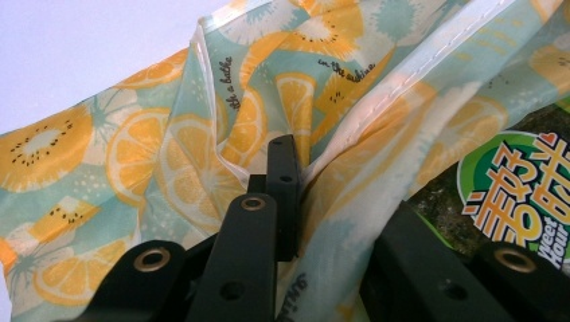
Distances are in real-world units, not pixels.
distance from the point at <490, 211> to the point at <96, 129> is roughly 6.7 in
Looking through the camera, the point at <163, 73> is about 5.6 in away.
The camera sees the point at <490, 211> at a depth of 4.1 in.
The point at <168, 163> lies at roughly 4.7 in from the camera.
